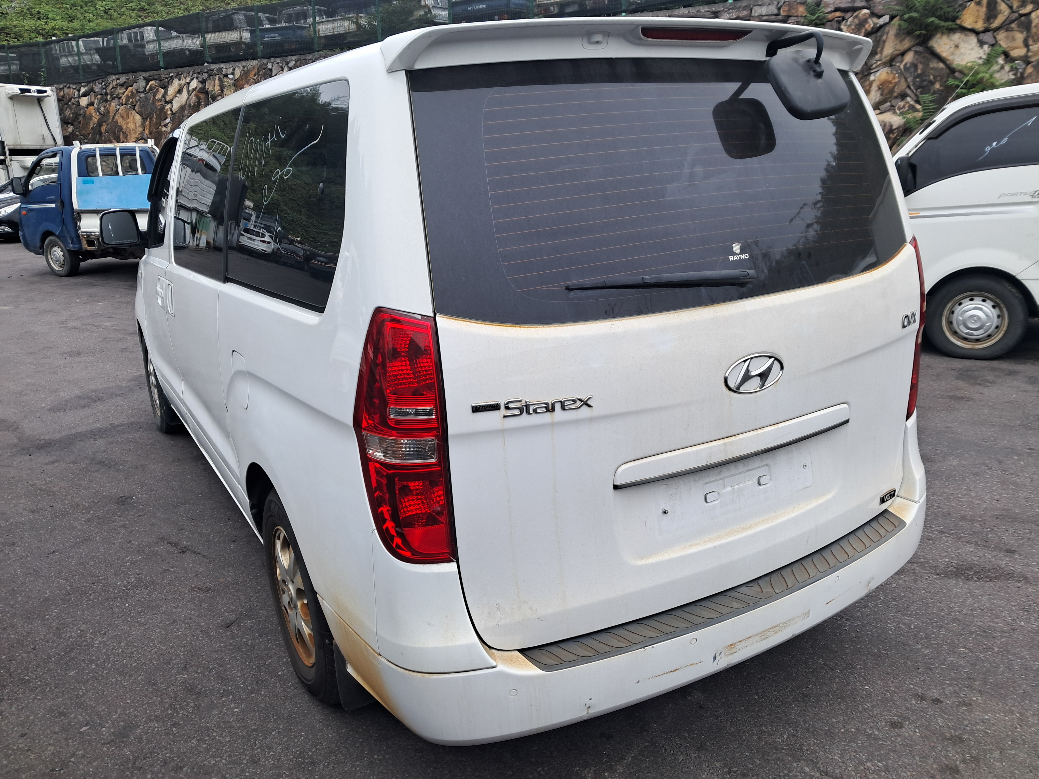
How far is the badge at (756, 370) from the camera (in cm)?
188.6
